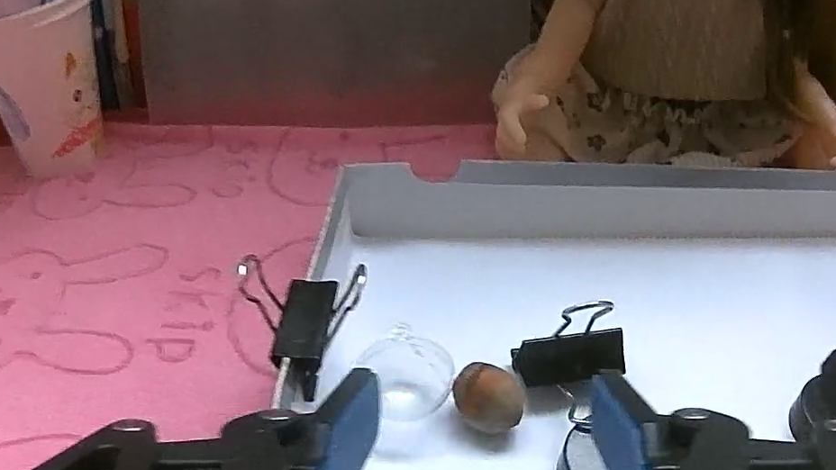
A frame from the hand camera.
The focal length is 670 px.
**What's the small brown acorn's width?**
2.3cm

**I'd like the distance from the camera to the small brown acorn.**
19.4cm

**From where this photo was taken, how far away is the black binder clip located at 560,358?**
20.5cm

